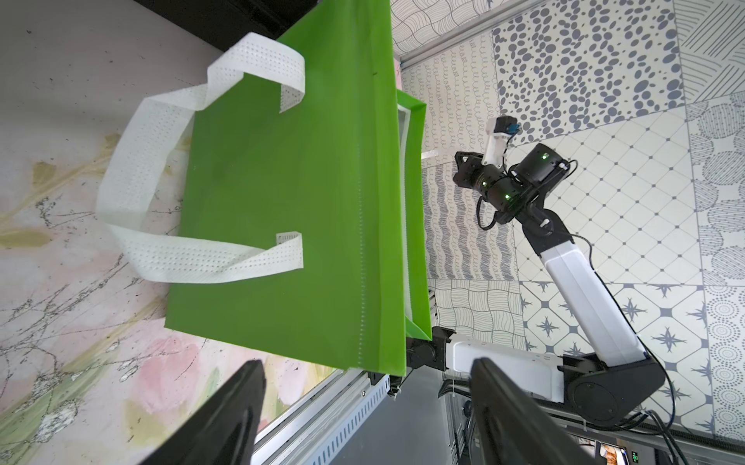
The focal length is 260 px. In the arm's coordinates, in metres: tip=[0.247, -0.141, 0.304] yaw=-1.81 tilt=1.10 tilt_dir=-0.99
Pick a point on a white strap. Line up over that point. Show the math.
White strap: pixel (167, 259)
Spot straight below the gripper: (137, 324)
Error right in the picture: about -0.035 m (measured parallel to the ground, though from here the point appears right of the landing spot)
Error up in the picture: about 0.045 m
Picture right, in the arm's axes = (cos(yaw), sin(yaw)) = (cos(-1.81), sin(-1.81)) = (-0.237, -0.972)
Picture up, in the arm's axes = (-sin(yaw), cos(yaw)) = (0.972, -0.237)
Move = error right * picture right + error up * picture up = -0.035 * (-0.237, -0.972) + 0.045 * (0.972, -0.237) = (0.052, 0.023) m
New position = tip + move = (0.247, -0.141) + (0.052, 0.023) = (0.299, -0.118) m
Length of the move = sqrt(0.052^2 + 0.023^2) = 0.057 m
Lined up already (within 0.02 m)? 0.057 >= 0.02, so no
